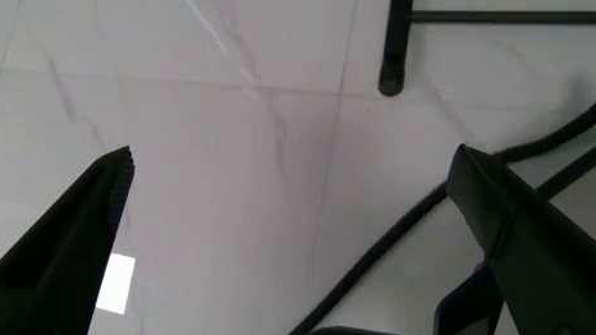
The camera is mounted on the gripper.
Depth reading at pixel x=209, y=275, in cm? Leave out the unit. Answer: 70.3
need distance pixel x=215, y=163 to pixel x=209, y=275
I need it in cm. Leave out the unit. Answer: 19.9
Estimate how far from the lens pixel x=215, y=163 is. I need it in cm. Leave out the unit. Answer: 74.2
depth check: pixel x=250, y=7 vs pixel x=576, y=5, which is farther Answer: pixel x=250, y=7
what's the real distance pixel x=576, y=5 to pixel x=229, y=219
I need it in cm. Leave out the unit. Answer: 65.2
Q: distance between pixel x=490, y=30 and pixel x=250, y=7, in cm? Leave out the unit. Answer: 42.4
